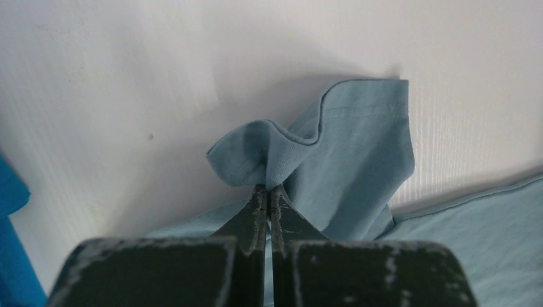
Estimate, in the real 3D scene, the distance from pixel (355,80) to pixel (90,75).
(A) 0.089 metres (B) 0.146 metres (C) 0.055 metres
B
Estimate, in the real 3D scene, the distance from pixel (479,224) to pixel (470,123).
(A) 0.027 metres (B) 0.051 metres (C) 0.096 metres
C
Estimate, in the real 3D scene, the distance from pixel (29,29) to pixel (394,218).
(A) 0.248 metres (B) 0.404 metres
A
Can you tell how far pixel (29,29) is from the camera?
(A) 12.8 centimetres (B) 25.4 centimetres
A
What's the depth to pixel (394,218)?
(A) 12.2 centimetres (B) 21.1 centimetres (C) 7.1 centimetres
B
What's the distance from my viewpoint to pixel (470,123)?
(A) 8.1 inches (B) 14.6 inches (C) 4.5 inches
A
